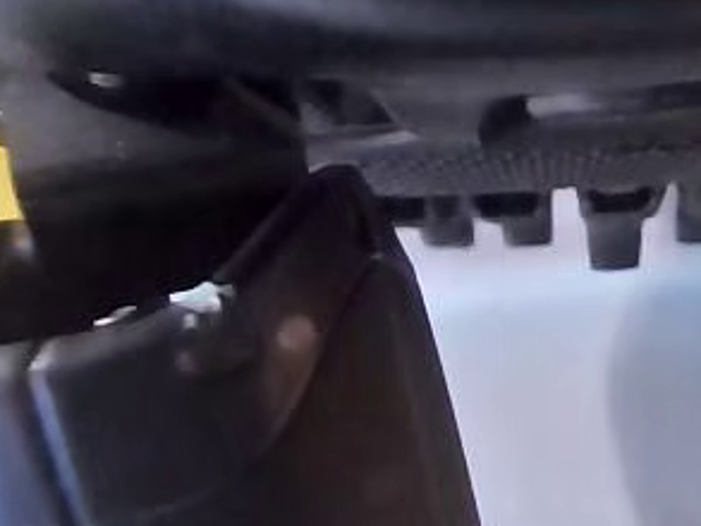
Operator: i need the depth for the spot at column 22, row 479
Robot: about 2.1 inches
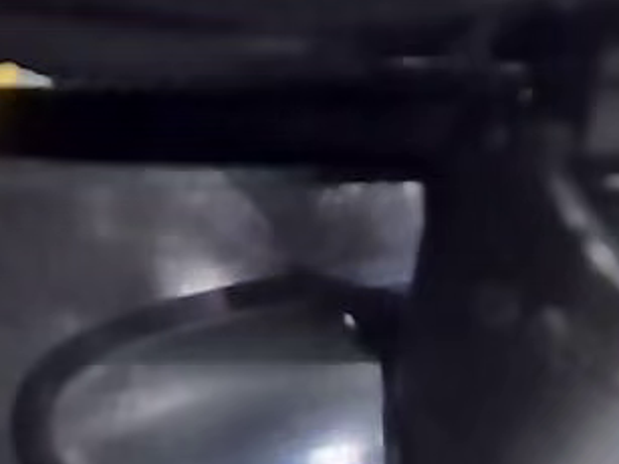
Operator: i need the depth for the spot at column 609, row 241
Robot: about 1.9 inches
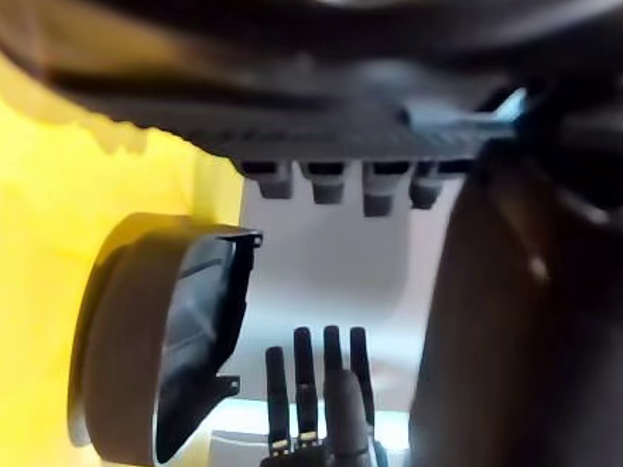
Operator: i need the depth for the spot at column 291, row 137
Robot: about 2.9 inches
